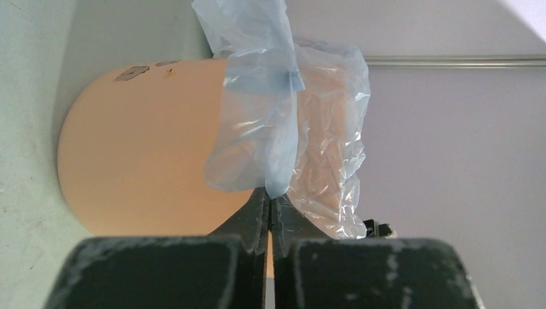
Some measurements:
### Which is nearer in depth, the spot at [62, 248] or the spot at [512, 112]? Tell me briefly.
The spot at [62, 248], I think.

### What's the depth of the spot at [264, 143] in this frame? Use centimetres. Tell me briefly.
13 centimeters.

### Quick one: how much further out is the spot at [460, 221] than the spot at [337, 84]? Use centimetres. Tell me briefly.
The spot at [460, 221] is farther by 60 centimeters.

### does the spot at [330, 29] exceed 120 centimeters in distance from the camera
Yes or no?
no

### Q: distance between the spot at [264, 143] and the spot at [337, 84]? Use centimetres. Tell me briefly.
It comes to 9 centimeters.

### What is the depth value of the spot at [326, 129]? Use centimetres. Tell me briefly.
18 centimeters.

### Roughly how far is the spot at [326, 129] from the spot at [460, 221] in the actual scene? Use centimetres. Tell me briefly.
Straight line: 81 centimeters.

